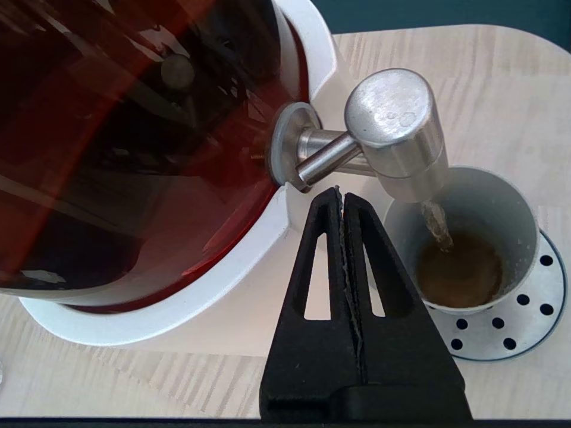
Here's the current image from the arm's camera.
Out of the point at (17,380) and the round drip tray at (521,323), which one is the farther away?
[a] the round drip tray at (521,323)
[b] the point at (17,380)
[b] the point at (17,380)
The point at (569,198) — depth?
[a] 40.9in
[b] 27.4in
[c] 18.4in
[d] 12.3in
[d] 12.3in
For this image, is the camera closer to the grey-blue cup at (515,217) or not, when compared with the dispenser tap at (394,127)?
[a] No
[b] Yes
[a] No
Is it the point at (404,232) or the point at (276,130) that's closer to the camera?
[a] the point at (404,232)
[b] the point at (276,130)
[b] the point at (276,130)
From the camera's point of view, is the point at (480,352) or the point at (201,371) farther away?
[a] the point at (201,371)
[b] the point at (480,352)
[a] the point at (201,371)
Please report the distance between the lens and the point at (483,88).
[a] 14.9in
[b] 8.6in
[a] 14.9in
